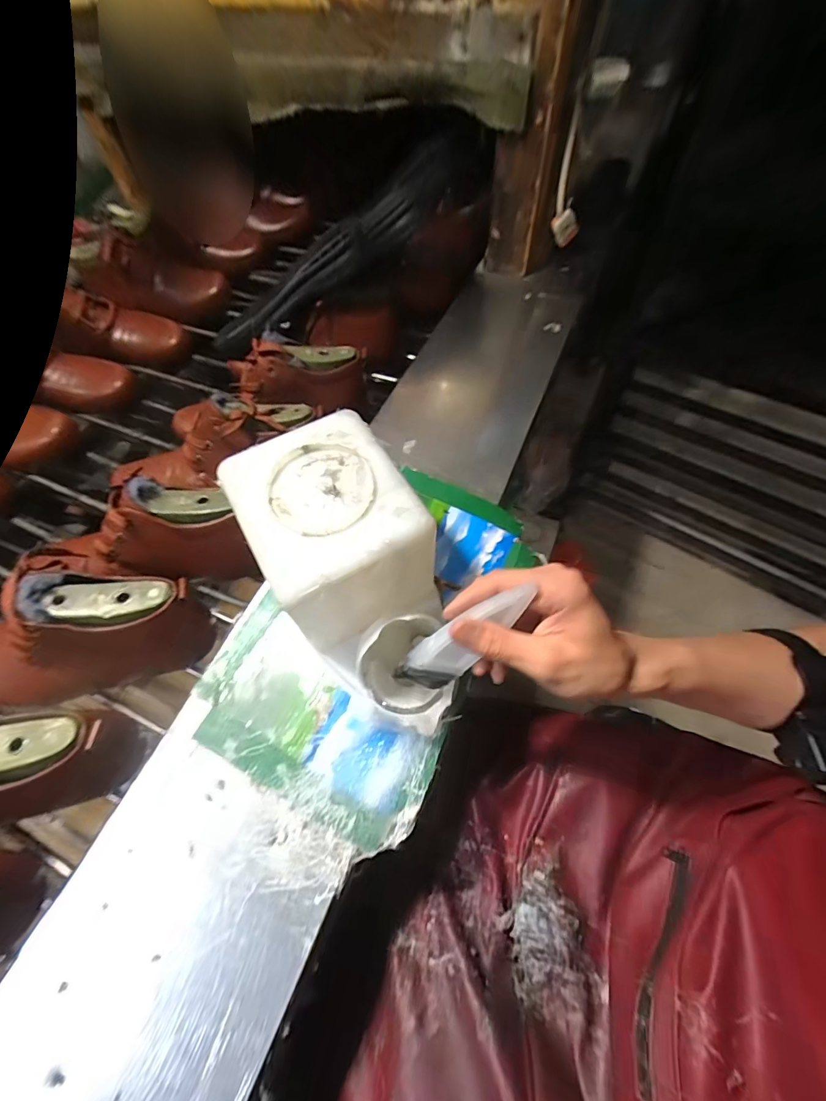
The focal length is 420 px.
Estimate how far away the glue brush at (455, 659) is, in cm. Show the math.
Edges: (400, 678), (536, 589)
Real size parallel to the image plane ≈ 11.9 cm
Size in the image = √((536 - 400)² + (678 - 589)²) = 163 px
Depth = focal length · real size / size in the image = 420 · 11.9 / 163 = 30.7 cm
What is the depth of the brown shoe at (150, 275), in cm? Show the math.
Edges: (71, 252), (230, 296)
Real size parallel to the image plane ≈ 30.7 cm
Size in the image = √((230 - 71)² + (296 - 252)²) = 165 px
Depth = focal length · real size / size in the image = 420 · 30.7 / 165 = 78.1 cm
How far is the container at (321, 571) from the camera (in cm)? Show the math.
Edges: (290, 430), (433, 733)
Real size parallel to the image plane ≈ 29.3 cm
Size in the image = √((433 - 290)² + (733 - 430)²) = 335 px
Depth = focal length · real size / size in the image = 420 · 29.3 / 335 = 36.7 cm
